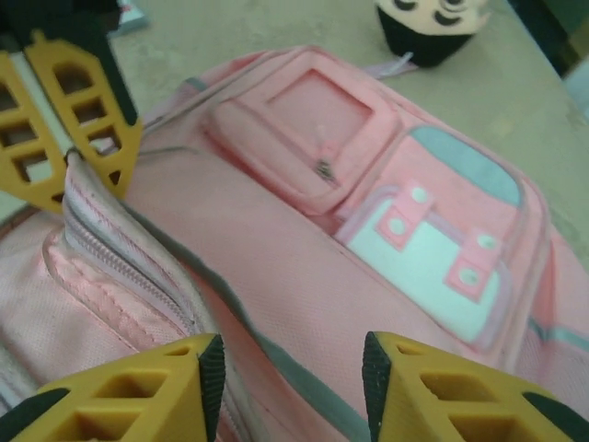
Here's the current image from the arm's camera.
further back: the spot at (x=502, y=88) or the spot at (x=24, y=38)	spot at (x=502, y=88)
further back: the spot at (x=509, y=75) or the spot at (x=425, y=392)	spot at (x=509, y=75)
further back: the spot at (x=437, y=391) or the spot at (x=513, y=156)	spot at (x=513, y=156)
